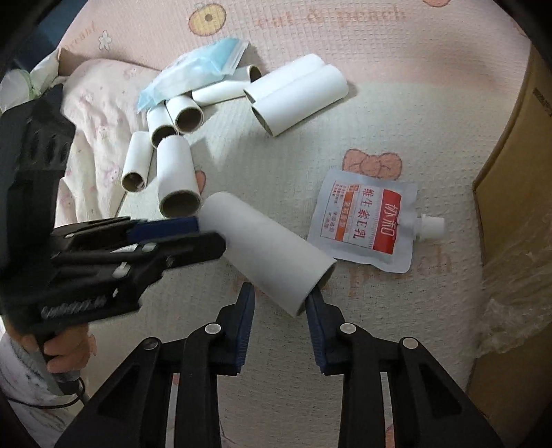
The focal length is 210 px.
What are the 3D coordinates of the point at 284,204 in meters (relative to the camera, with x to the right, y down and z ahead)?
(0.008, -0.022, 0.177)

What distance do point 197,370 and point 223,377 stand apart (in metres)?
0.117

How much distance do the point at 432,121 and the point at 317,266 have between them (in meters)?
0.201

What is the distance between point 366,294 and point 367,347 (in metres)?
0.077

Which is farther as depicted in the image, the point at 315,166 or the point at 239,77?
the point at 239,77

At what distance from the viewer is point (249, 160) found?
0.677ft

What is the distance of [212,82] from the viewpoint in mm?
228

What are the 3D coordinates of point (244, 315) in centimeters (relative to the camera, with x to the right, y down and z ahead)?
(-1.4, 3.7, 8.8)

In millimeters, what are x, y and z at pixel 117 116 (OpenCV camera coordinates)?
(-286, -208, 260)

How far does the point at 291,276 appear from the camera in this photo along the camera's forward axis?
0.375 feet

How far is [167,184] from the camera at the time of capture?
0.186 meters

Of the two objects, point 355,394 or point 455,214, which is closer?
point 355,394

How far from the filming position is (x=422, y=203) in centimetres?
13.9

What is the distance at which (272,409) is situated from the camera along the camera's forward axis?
0.394ft

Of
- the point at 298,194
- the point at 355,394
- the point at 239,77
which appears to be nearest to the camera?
the point at 355,394

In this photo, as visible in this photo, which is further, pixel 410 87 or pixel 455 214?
pixel 410 87

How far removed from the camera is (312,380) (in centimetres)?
12.1

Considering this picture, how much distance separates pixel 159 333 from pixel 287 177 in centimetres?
19.6

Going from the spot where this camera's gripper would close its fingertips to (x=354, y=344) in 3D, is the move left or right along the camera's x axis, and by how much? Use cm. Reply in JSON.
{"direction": "right", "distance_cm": 2.7}

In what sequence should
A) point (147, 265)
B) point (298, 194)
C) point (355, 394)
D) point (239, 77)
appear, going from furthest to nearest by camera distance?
point (239, 77)
point (298, 194)
point (147, 265)
point (355, 394)

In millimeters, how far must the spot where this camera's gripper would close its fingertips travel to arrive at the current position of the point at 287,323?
34

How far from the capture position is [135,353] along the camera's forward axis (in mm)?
56

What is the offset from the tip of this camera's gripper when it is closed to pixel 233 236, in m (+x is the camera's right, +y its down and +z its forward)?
(-0.028, -0.033, 0.004)

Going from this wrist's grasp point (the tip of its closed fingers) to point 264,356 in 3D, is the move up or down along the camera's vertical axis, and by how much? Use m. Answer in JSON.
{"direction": "down", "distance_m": 0.057}

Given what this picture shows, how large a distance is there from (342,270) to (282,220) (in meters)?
0.063

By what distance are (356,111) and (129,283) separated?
24.2 centimetres

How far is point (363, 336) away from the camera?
6.8 cm
